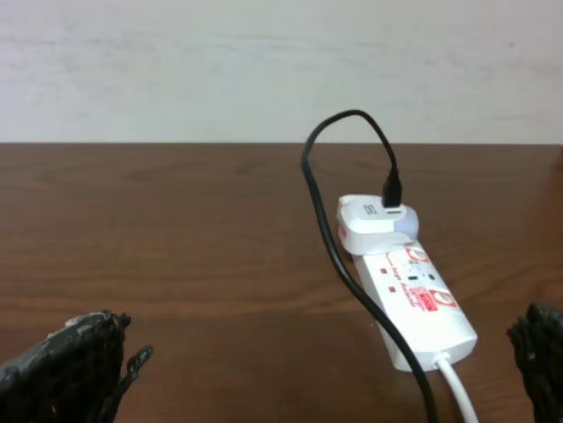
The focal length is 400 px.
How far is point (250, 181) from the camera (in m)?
0.516
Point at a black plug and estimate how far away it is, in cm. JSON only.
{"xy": [391, 190], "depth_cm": 36.3}
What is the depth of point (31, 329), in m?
0.298
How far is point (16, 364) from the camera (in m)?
0.067
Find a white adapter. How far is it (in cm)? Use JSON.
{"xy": [404, 286], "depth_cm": 32.5}
